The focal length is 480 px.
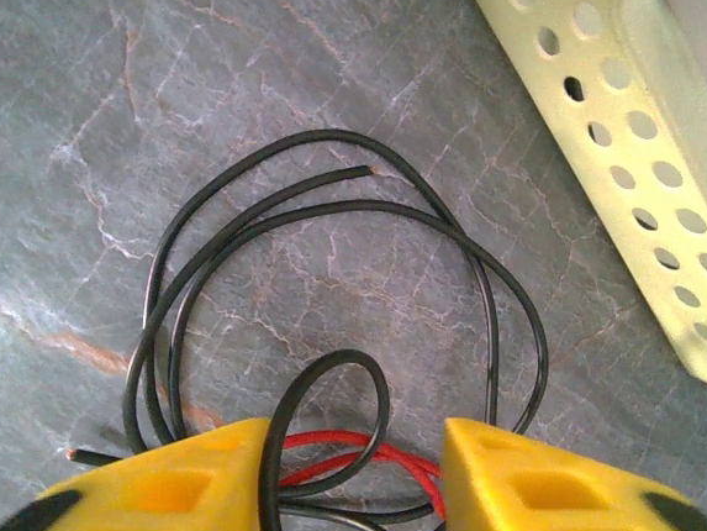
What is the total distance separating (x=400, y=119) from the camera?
0.475 feet

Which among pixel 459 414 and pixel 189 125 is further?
pixel 459 414

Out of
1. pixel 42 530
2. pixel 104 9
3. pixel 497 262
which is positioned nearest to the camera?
pixel 42 530

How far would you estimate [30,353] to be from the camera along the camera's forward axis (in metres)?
0.13

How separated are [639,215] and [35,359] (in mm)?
175

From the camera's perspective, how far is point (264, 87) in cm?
13.6

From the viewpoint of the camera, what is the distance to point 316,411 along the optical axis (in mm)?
147

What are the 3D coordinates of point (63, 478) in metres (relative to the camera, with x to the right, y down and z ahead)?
(-0.079, 0.058, 0.132)

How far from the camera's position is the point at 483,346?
0.16 m

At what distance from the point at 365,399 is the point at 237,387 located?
39mm

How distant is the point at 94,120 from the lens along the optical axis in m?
0.13

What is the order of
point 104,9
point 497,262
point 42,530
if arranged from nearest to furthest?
point 42,530
point 104,9
point 497,262

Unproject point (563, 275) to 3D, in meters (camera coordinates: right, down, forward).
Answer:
(0.071, 0.004, 0.162)

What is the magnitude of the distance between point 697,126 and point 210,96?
16.3cm

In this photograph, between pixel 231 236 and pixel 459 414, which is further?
pixel 459 414

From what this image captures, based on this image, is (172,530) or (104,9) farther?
(104,9)

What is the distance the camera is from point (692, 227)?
123mm

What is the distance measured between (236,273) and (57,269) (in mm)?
46

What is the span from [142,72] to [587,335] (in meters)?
0.16

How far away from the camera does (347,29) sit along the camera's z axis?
13.9 cm

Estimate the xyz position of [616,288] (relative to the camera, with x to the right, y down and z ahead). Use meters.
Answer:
(0.092, 0.008, 0.167)

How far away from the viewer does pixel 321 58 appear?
13.8 cm

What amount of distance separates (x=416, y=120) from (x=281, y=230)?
0.05 meters
